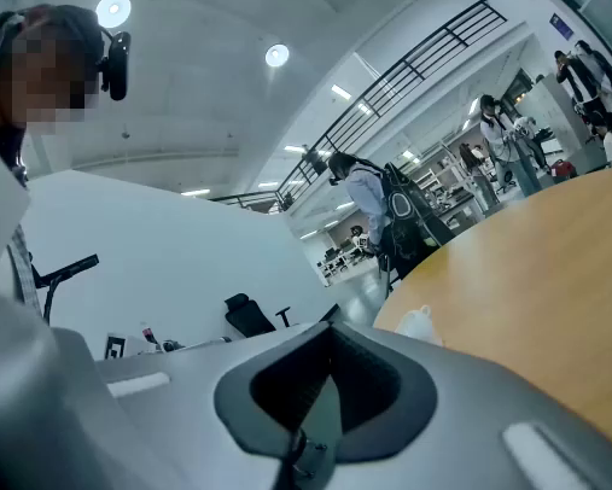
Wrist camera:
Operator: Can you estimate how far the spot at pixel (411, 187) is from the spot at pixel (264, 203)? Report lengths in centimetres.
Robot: Approx. 472.2 centimetres
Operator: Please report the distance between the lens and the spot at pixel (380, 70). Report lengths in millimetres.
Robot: Approx. 2624 millimetres
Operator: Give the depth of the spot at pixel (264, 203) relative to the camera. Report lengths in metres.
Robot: Approx. 5.262 metres
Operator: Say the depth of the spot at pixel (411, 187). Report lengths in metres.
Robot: Approx. 1.007 metres
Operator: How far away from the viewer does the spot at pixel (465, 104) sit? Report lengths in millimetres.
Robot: Approx. 2284 millimetres
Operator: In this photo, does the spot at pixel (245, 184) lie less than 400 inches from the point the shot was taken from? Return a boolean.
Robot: True
